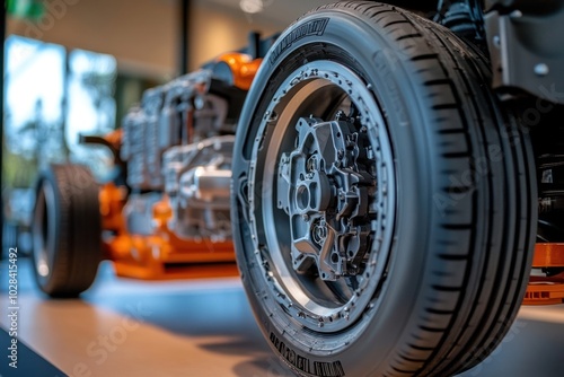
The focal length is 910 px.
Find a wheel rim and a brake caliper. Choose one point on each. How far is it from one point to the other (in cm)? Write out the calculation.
Wheel rim: at (323, 196), depth ≈ 150.7 cm
Brake caliper: at (328, 196), depth ≈ 151.0 cm
Gap across the image ≈ 1.0 cm
Depth gap = 151.0 - 150.7 = 0.3 cm
Straight-line distance = √(gap across the image² + depth gap²) = √(1.0² + 0.3²) = 1.0 cm
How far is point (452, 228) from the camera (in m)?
1.315
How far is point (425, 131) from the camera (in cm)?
133.3
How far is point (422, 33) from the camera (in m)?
1.410
